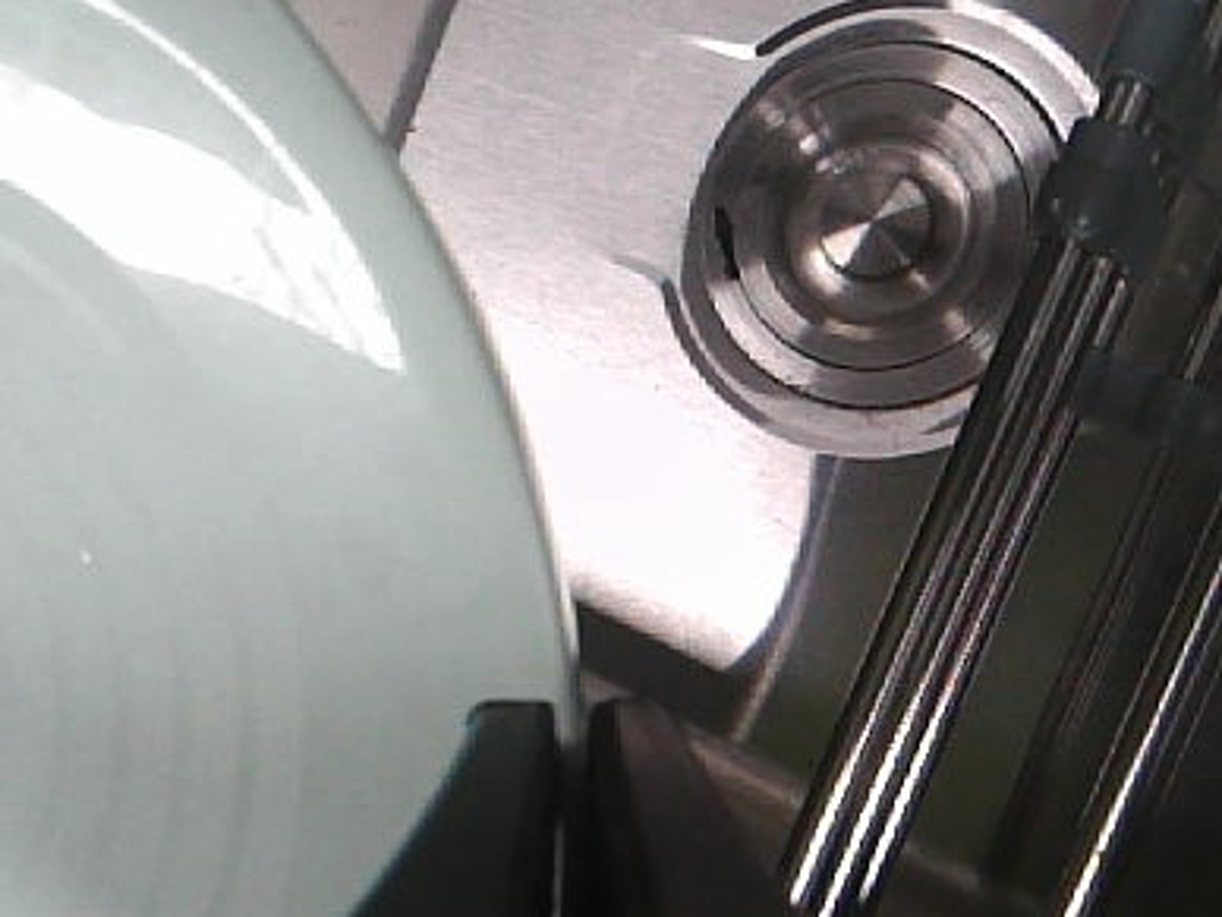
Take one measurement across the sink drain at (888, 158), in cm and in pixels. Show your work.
True span ≈ 13.6 cm
Edge pixels: (779, 431), (952, 1)
Span in pixels = √((952 − 779)² + (431 − 1)²) = 463 px
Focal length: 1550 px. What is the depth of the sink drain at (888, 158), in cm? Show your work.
Distance from the camera = focal length × true span / span in pixels = 1550 × 13.6 / 463 = 45.5 cm
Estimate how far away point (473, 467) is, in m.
0.13
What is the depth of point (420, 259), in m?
0.13
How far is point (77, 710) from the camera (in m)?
0.15
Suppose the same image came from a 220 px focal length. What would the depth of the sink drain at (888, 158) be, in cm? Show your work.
Distance from the camera = focal length × true span / span in pixels = 220 × 13.6 / 463 = 6.5 cm
